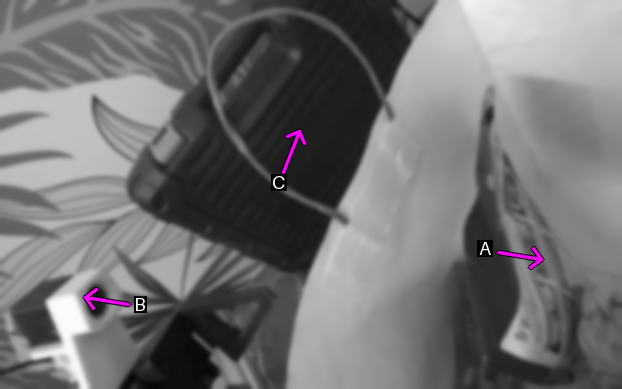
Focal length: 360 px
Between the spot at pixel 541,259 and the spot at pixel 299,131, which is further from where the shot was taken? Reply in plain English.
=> The spot at pixel 299,131 is further.
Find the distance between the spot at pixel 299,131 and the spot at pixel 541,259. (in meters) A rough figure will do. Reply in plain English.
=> Roughly 0.31 meters.
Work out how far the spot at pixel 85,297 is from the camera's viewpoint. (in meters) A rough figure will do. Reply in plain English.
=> I'd estimate 0.25 meters.
